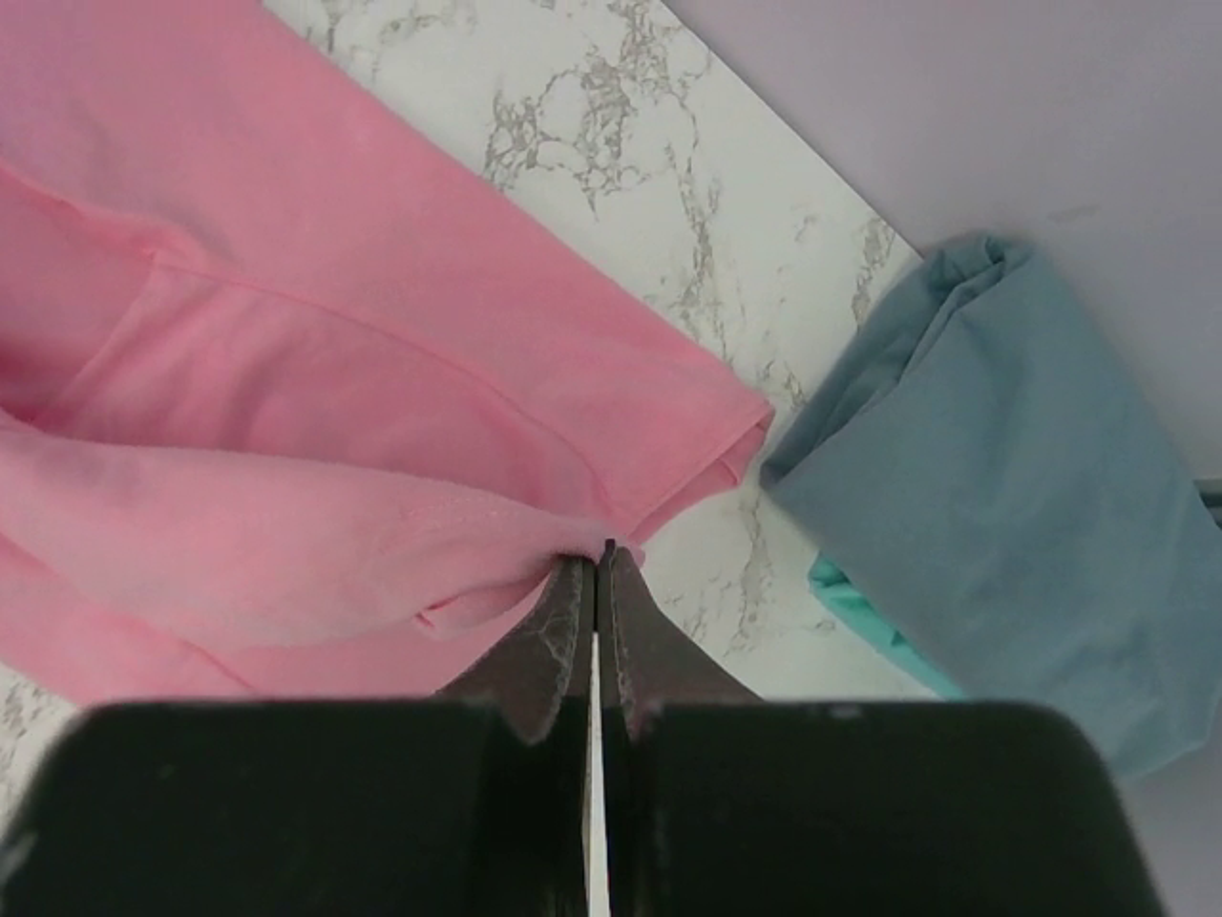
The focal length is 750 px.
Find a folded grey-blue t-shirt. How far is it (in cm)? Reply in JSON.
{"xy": [1012, 476], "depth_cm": 34.5}
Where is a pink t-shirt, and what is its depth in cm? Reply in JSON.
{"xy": [287, 383], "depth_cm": 28.7}
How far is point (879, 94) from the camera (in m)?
0.340
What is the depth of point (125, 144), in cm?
27.1
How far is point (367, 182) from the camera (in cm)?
30.2
